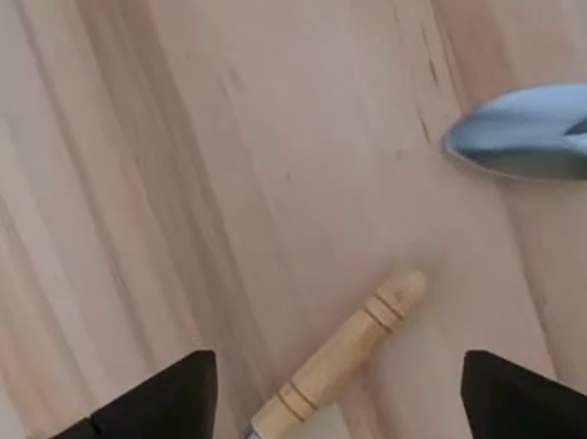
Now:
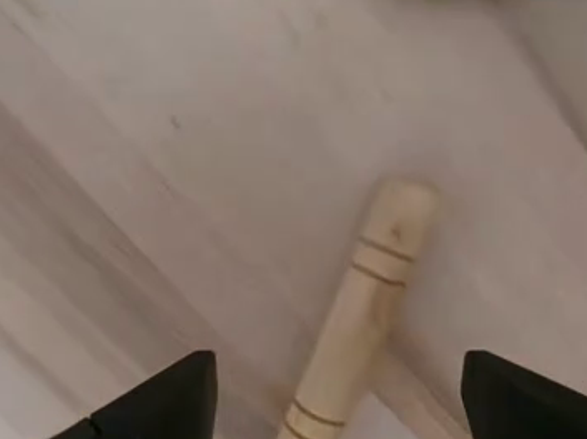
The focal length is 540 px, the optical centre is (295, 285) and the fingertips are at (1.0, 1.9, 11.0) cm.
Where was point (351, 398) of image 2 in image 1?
[326, 395]
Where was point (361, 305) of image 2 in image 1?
[358, 334]
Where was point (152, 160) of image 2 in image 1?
[264, 193]
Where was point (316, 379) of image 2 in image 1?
[310, 371]
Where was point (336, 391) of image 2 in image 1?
[320, 384]
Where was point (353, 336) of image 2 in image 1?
[345, 352]
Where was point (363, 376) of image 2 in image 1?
[339, 384]
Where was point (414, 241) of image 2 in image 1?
[407, 306]
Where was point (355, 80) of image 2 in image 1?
[405, 197]
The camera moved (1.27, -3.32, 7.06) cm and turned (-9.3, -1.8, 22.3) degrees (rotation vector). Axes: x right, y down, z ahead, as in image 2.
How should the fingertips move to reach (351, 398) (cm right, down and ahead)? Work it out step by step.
In image 1: (326, 395)
Lens distortion: small
With the camera's turn undone = (326, 395) rotated by (9.3, 1.8, -22.3) degrees = (364, 285)
Parallax in y = 285 - 398 = -113 px
Pixels from centre = 285 - 285 = 0 px
Depth = (focal length * move down - pixels from centre * move ahead) / parallax = (540 * (-3.32) - 0 * 7.06) / (-113) = (-1792.8 - 0) / (-113) = -1792.8 / (-113) = 15.9 cm
Right of the camera = (x - centre x) * depth / focal length = (351 - 295) * 15.9 / 540 = 1.6 cm
Down from the camera = (y - centre y) * depth / focal length = (398 - 285) * 15.9 / 540 = 3.3 cm
From the fingertips = (right, down, depth) - fingertips = (1.6, 3.3, 15.9) - (1.0, 1.9, 11.0) = (0.6, 1.4, 4.9) cm
Between the fingers? no
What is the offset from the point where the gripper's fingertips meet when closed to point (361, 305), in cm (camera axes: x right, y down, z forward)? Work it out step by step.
In image 1: (358, 334)
Lens distortion: small
With the camera's turn undone = (358, 334) rotated by (9.3, 1.8, -22.3) degrees = (372, 217)
Parallax in y = 217 - 305 = -88 px
Pixels from centre = 217 - 285 = -68 px
Depth = (focal length * move down - pixels from centre * move ahead) / parallax = (540 * (-3.32) - (-68) * 7.06) / (-88) = (-1792.8 - (-480.08)) / (-88) = -1312.72 / (-88) = 14.9 cm
Right of the camera = (x - centre x) * depth / focal length = (361 - 295) * 14.9 / 540 = 1.8 cm
Down from the camera = (y - centre y) * depth / focal length = (305 - 285) * 14.9 / 540 = 0.6 cm
From the fingertips = (right, down, depth) - fingertips = (1.8, 0.6, 14.9) - (1.0, 1.9, 11.0) = (0.8, -1.3, 3.9) cm
Between the fingers? no
